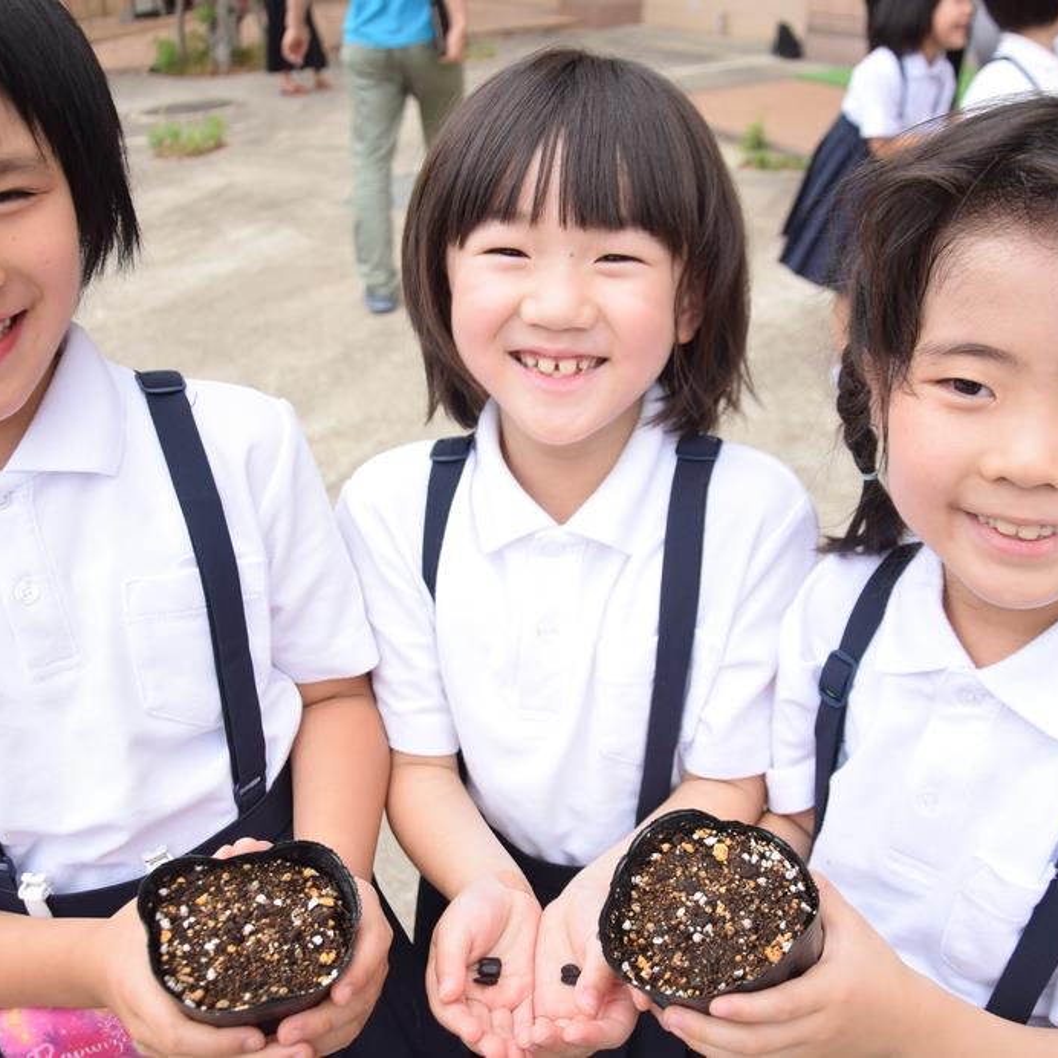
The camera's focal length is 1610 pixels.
**Question:** What's the depth to the black flower pot located at [249, 931]?
A. 77 cm B. 42 cm
**Answer:** A

**Question:** Distance of the white polo shirt located at [572, 629] from the lens?
A. 94 cm B. 60 cm
**Answer:** A

**Question:** Distance of the polo shirt collar located at [1054, 658] from the lens?
A. 174 cm B. 368 cm C. 779 cm D. 82 cm
**Answer:** D

**Question:** 200 cm — is the spot at pixel [502, 652] closer than that to the camera?
A. Yes B. No
**Answer:** A

**Question:** What is the distance between the camera and the spot at pixel [656, 671]?
A. 170 cm B. 93 cm
**Answer:** B

